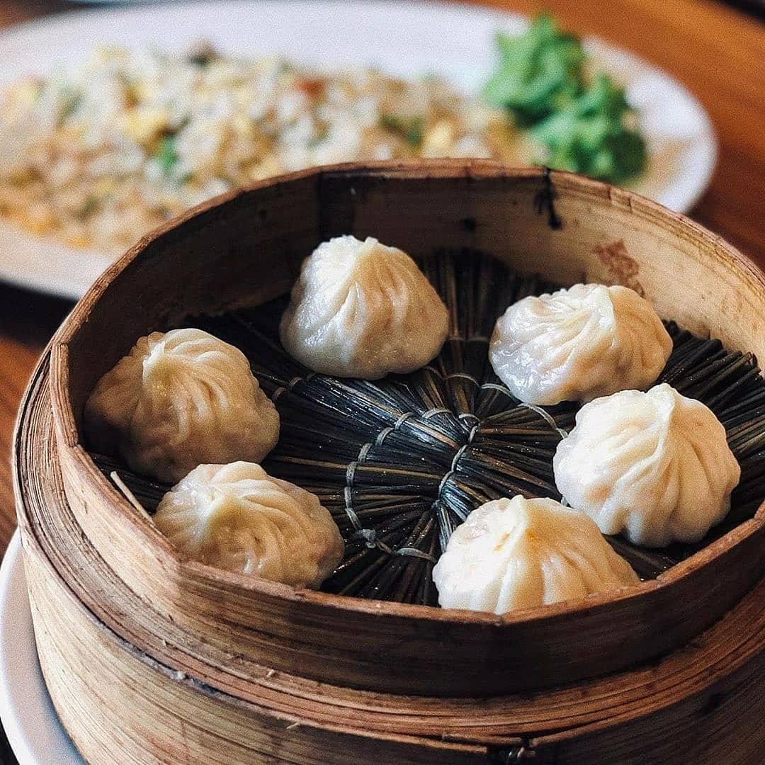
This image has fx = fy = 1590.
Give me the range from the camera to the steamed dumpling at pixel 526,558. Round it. 37 cm, roughly.
